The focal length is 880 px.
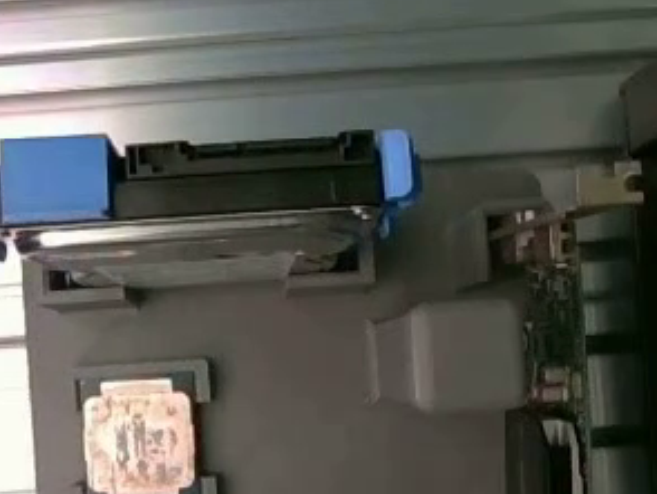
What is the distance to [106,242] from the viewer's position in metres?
0.22

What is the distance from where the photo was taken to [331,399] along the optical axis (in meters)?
0.36

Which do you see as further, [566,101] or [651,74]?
[566,101]

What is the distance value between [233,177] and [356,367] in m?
0.16

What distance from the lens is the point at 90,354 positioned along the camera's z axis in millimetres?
351

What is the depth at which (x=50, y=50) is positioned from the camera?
37.5 centimetres

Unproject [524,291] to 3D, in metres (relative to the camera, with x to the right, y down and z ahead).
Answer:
(0.072, 0.017, 0.331)

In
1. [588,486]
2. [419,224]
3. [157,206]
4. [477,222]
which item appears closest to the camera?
[157,206]

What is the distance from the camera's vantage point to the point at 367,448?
1.166 ft

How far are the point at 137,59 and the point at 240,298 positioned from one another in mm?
111

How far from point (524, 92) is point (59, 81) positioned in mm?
195

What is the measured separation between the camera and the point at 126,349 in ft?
1.16

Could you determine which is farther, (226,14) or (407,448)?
(226,14)

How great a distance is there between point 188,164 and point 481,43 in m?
0.21

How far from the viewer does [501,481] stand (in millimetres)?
357

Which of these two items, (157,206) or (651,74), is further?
(651,74)

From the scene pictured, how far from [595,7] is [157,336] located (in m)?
0.23

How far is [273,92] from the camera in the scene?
0.38m

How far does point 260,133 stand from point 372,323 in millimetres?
93

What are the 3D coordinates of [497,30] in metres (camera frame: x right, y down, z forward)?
(0.071, -0.090, 0.392)

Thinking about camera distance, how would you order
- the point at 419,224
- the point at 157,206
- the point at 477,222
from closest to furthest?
the point at 157,206, the point at 477,222, the point at 419,224

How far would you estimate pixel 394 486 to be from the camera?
13.95 inches

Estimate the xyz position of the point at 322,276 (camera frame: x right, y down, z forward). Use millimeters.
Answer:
(-2, 11, 327)
